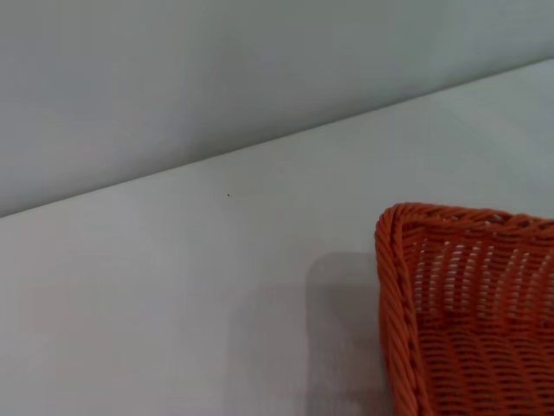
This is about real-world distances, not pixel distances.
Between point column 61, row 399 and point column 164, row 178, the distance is 0.202 m.
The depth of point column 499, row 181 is 0.504 m.
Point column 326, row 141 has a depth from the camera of 0.512 m.
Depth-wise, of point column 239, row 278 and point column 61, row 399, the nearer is point column 61, row 399.
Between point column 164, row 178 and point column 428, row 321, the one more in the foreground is point column 428, row 321.
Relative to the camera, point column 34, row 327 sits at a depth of 0.364 m.
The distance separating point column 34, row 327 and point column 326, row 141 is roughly 0.300 m.
